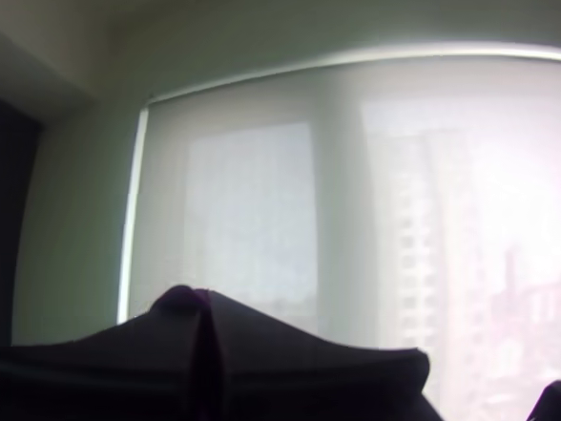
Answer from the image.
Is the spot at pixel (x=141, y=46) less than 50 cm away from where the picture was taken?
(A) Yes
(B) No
B

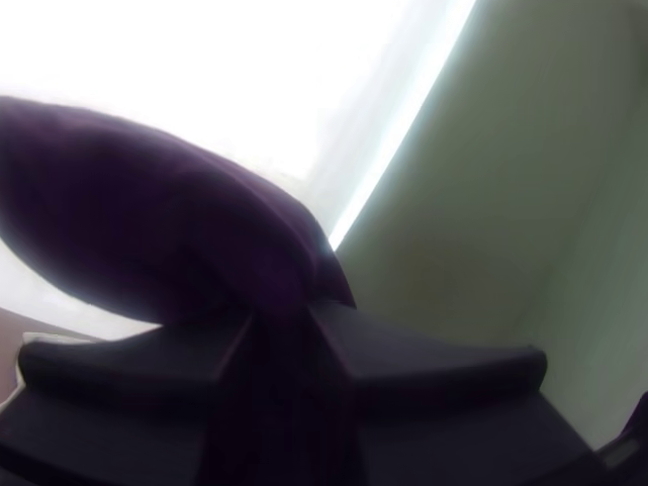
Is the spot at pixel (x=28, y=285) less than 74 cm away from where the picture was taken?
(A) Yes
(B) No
A

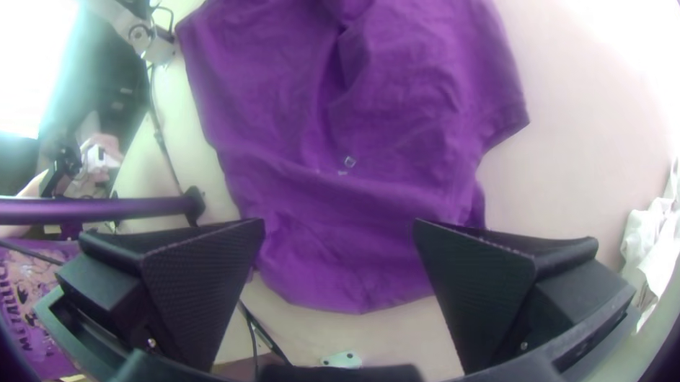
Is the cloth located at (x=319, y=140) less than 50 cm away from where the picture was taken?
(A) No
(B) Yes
B

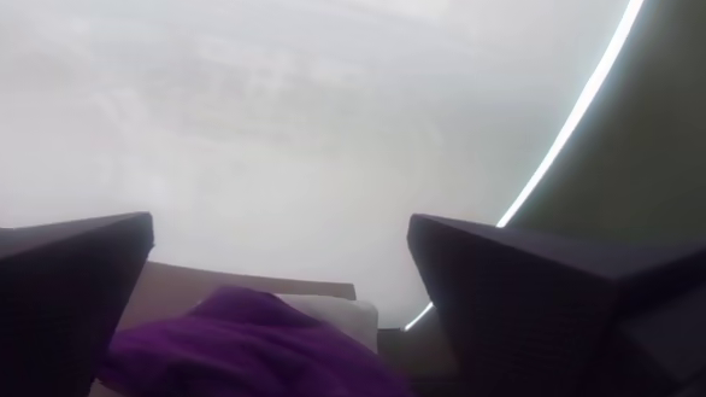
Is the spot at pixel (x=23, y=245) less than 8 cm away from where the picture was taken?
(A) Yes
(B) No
A

